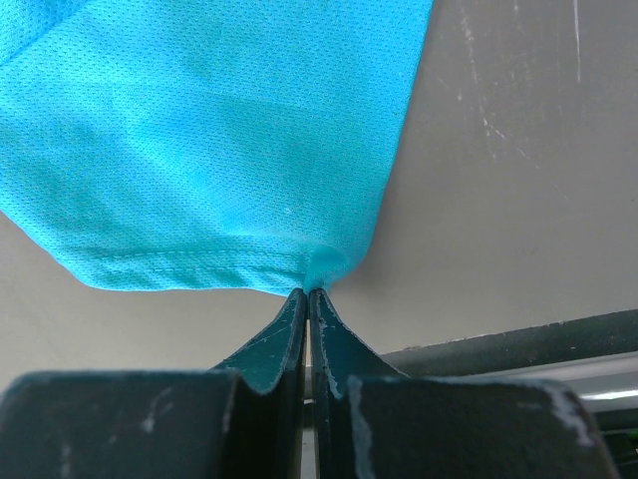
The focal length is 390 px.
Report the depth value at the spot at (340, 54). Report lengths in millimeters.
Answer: around 113 millimeters
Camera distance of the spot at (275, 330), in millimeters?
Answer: around 100 millimeters
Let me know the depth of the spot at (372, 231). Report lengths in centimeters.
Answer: around 13.8 centimeters
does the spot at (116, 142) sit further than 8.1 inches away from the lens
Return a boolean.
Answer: false
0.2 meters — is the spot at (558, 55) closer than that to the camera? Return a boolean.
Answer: true
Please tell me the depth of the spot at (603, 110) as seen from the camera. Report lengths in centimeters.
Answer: around 10.9 centimeters
